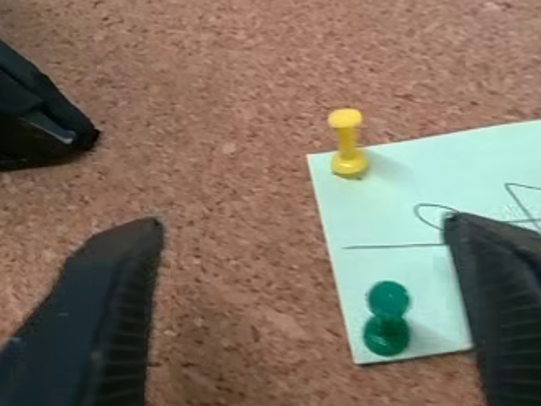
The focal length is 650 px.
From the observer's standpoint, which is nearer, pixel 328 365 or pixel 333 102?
pixel 328 365

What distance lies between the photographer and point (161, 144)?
14.7 centimetres

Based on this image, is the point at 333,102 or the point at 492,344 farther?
the point at 333,102

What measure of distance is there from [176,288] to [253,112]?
0.051 meters

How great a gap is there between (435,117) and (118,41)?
3.48 inches

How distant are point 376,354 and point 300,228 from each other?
0.030 metres

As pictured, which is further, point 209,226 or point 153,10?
point 153,10

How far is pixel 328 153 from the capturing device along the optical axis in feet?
0.464

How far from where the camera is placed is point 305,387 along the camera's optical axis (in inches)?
4.21

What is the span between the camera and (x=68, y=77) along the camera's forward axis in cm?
16.7

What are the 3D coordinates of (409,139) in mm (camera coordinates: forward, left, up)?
(143, -30, 14)

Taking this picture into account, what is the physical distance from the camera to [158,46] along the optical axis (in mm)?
173

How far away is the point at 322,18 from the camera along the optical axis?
176 millimetres

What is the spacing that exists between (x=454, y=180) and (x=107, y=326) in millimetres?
83

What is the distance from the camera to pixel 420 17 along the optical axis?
0.571 ft

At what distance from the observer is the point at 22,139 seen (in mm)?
140

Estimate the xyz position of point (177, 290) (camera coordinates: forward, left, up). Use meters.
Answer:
(0.121, 0.017, -0.016)

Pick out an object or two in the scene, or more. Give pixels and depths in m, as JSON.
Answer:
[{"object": "green pushpin", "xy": [386, 320], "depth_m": 0.103}, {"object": "yellow pushpin", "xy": [346, 141], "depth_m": 0.132}]
